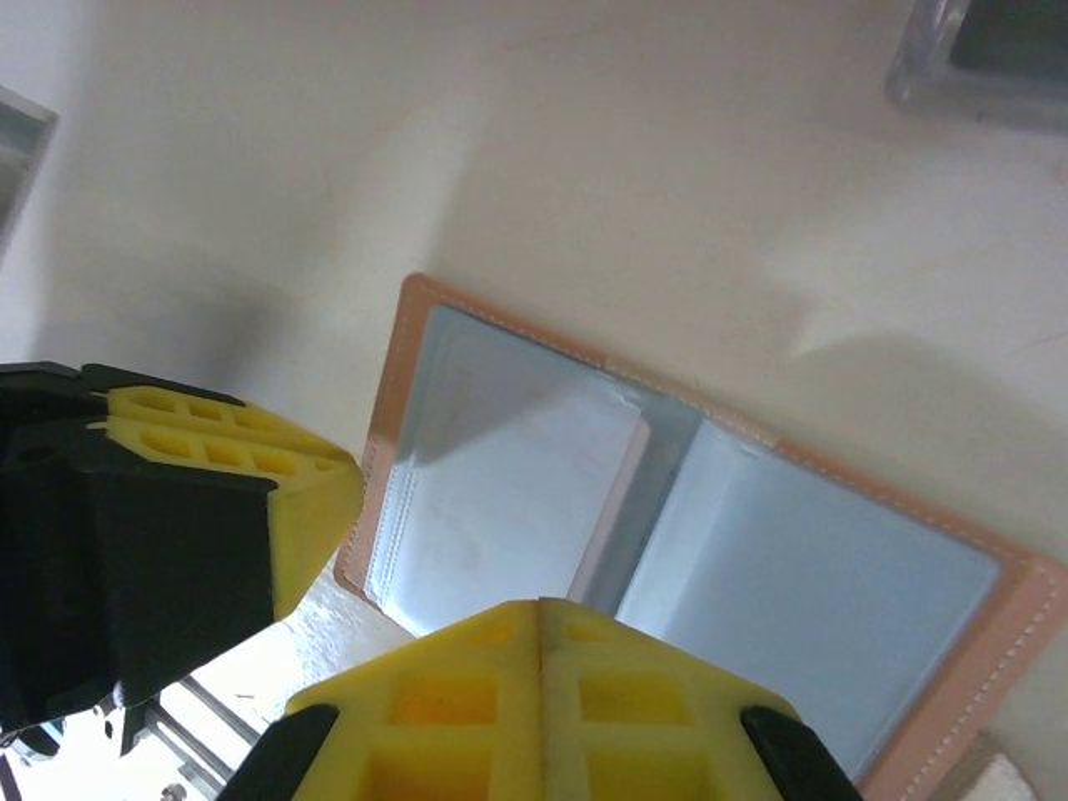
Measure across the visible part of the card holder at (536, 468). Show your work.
Real span ≈ 16.2 cm
Edges: (368, 432), (995, 702)
Apparent span = √((995 - 368)² + (702 - 432)²) = 683 px
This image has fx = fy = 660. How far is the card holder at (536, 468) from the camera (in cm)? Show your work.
Depth = focal length × real span / apparent span = 660 × 16.2 / 683 = 15.7 cm
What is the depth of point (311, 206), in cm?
19.2
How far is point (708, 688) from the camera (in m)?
0.07
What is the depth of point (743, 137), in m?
0.14
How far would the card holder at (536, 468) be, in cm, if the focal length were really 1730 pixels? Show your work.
Depth = focal length × real span / apparent span = 1730 × 16.2 / 683 = 41.0 cm
